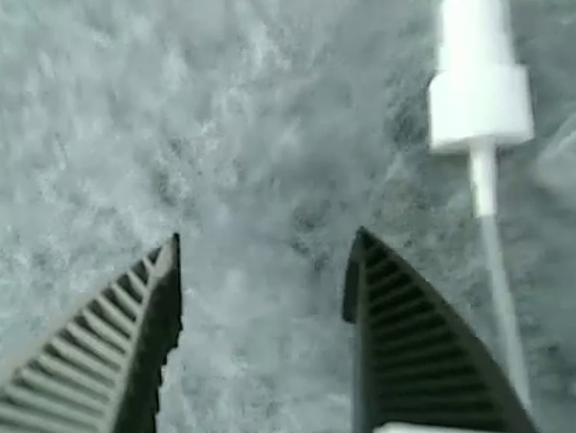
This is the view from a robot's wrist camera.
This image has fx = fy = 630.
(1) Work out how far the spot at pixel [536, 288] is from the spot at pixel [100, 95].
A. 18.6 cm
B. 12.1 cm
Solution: B.
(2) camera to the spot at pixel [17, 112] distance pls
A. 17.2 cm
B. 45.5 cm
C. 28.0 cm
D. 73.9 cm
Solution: A.
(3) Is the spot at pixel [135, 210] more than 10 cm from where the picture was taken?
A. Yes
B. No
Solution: A.
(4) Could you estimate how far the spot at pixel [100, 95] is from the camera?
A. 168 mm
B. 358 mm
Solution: A.
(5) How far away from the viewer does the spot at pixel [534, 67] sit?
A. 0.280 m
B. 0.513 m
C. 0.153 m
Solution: C.
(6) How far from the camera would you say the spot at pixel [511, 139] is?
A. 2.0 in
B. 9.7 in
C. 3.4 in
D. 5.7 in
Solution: D.
